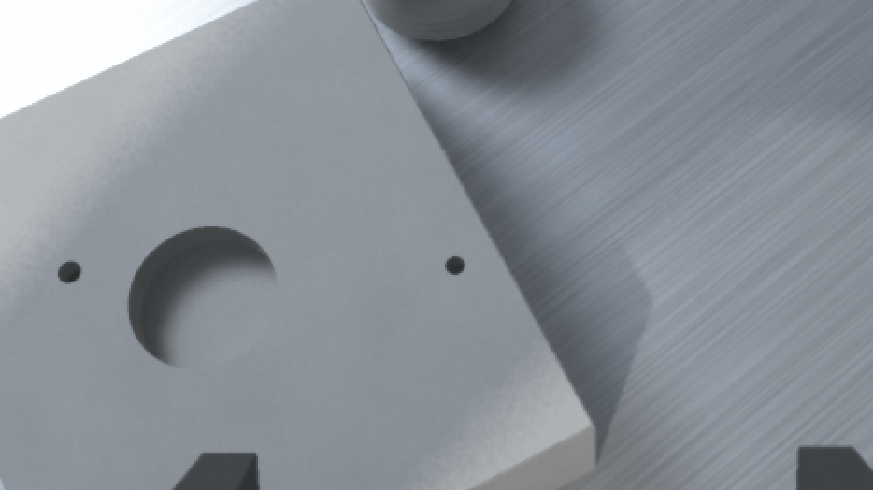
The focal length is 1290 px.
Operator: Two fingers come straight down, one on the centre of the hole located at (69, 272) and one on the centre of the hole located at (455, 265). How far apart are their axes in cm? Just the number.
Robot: 8
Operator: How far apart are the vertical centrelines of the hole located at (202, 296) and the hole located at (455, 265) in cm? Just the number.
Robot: 5
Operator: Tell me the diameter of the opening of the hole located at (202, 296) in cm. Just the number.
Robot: 3
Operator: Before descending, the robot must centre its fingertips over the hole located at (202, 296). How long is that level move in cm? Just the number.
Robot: 9
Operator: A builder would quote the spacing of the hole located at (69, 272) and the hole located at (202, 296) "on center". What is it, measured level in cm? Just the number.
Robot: 3
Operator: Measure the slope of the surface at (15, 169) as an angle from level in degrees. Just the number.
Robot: 0
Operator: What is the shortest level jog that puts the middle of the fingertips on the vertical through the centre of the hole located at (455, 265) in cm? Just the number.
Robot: 6
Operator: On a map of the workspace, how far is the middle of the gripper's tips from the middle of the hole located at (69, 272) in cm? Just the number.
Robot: 12
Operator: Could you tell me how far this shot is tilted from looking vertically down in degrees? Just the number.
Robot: 22
